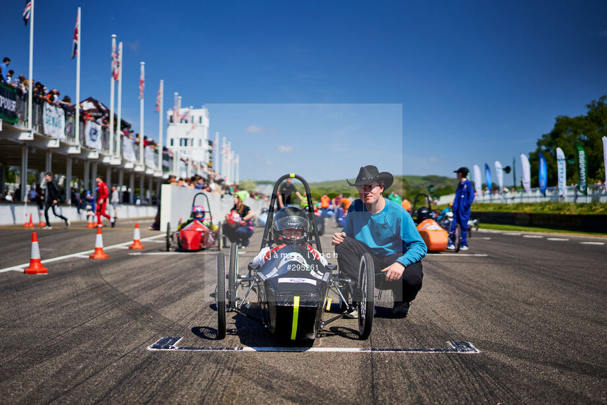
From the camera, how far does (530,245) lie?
14.3 metres

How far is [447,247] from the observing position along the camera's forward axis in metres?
11.4

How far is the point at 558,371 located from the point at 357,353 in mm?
1415

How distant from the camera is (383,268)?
194 inches

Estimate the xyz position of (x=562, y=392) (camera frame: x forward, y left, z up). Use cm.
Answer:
(296, -159, -116)

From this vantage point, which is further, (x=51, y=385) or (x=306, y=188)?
(x=306, y=188)

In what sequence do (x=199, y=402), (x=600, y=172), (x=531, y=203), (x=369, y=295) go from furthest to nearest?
(x=600, y=172)
(x=531, y=203)
(x=369, y=295)
(x=199, y=402)

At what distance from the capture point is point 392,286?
4.95 meters

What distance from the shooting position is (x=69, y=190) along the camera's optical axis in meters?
25.9

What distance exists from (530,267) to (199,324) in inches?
278

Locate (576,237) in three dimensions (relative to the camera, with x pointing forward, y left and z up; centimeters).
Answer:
(1819, -1033, -133)

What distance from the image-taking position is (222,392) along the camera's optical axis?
115 inches

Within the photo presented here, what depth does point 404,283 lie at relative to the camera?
15.5 feet

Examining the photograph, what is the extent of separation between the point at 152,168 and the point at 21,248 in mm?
26353

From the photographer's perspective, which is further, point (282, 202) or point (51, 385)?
point (282, 202)

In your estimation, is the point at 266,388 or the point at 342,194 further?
the point at 342,194

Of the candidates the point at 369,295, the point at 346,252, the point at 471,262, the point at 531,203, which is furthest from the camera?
the point at 531,203

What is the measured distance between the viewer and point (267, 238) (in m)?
5.08

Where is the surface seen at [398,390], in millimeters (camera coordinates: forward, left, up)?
(2992, -593, -1167)

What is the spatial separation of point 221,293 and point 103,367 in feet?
3.25

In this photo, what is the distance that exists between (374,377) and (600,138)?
228 ft

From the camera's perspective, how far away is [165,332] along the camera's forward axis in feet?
14.0

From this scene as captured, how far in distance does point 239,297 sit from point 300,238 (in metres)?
1.06
